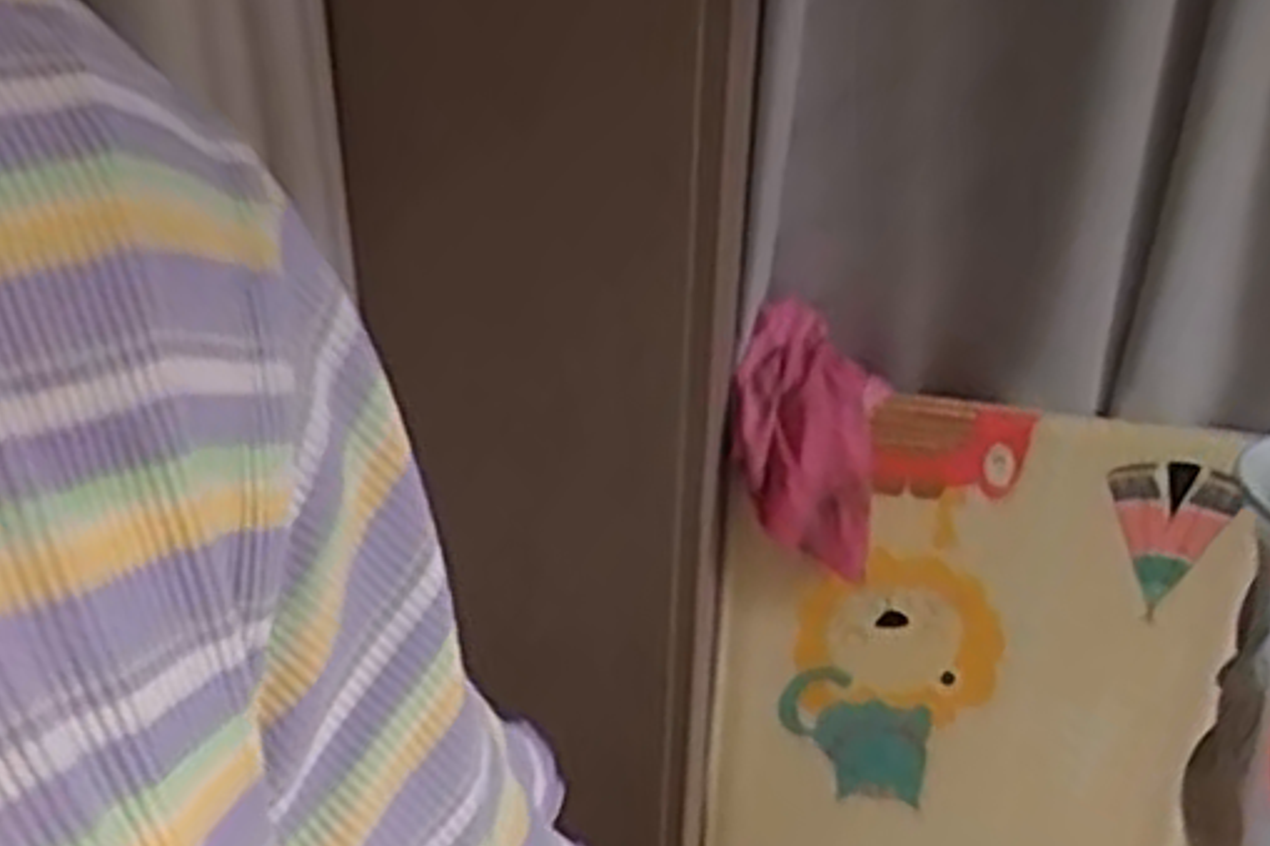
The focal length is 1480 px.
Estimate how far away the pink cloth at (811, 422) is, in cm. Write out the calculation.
Opposite edges: (818, 313), (786, 548)
Physical size: about 16.4 cm
Size in pixels = sqrt((818 - 786)^2 + (548 - 313)^2) = 237 px
Distance from the camera = focal length * physical size / size in pixels = 1480 * 16.4 / 237 = 102.4 cm
